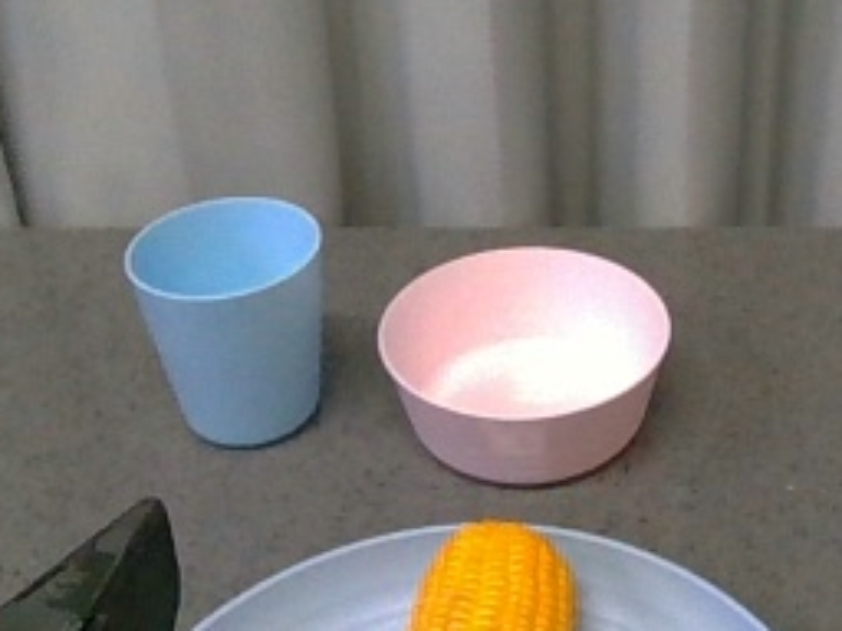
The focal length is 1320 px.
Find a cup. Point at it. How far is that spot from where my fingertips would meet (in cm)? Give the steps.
Where the fingertips would meet: at (686, 533), depth ≈ 10.0 cm
Cup: at (235, 313), depth ≈ 50.0 cm
Ahead = object depth − fingertip depth = 50.0 − 10.0 = 40.0 cm
Right of the fingertips ≈ -14.1 cm
Down from the fingertips ≈ 0.6 cm
Total distance = √(ahead² + right² + down²) = √(40.0² + (-14.1)² + 0.6²) = 42.4 cm
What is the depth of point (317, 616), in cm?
43.9
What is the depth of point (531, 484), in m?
0.53
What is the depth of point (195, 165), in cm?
68.5
